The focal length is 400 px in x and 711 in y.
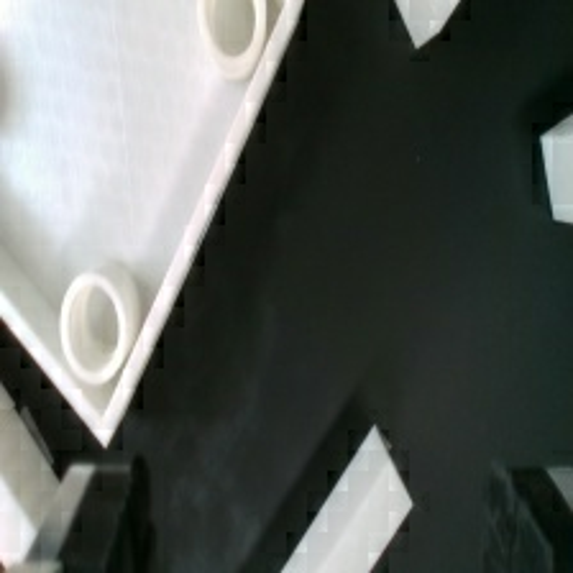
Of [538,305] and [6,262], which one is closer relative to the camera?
[6,262]

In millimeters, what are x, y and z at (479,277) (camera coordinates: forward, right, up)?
(247, 115, 2)

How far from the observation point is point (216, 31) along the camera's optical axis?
8.04 inches

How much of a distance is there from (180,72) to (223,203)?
45 millimetres

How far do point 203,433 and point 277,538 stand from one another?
59mm

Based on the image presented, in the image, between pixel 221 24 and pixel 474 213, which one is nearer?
pixel 221 24

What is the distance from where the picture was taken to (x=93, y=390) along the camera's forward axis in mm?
208

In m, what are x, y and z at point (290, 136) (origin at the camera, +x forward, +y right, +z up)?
(0.231, 0.000, 0.047)

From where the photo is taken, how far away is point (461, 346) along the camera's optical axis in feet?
0.82

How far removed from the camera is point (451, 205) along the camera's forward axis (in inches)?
9.52

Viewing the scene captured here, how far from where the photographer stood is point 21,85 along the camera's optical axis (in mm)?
214

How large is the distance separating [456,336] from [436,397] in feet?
0.08

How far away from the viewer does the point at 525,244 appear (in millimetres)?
248

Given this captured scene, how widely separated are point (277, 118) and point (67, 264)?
0.12m

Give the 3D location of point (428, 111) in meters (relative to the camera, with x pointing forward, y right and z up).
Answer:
(0.236, 0.080, 0.056)

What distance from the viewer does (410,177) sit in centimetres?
23.8

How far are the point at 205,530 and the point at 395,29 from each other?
20.0cm

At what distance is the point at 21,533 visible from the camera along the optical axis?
21.0 cm

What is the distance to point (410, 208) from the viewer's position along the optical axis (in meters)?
0.24

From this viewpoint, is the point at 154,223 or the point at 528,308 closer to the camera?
the point at 154,223
